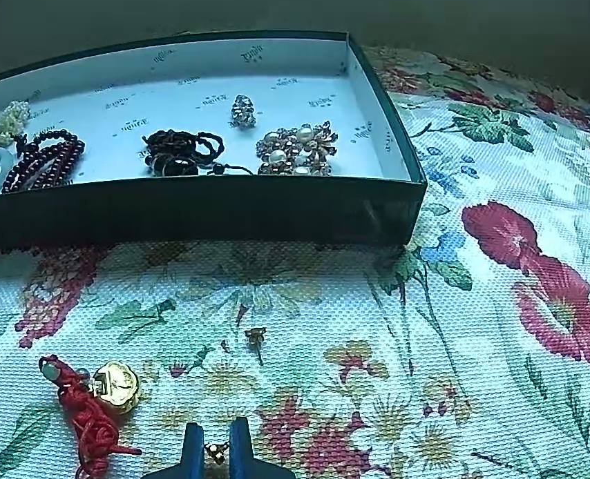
Give the depth of the point at (329, 337) relative to the camera.

Its depth is about 152 millimetres.

Give the depth of the floral table seen at (557, 420) relative to the camera.

Its depth is about 130 millimetres.

Give the depth of the point at (77, 110) relative to the camera.

Its depth is about 292 millimetres.

Give the depth of the point at (25, 25) relative to the camera.

Its depth is about 449 millimetres.

Give the depth of the small gold earring seen at (215, 454) relative to the camera.

Its depth is about 116 millimetres.

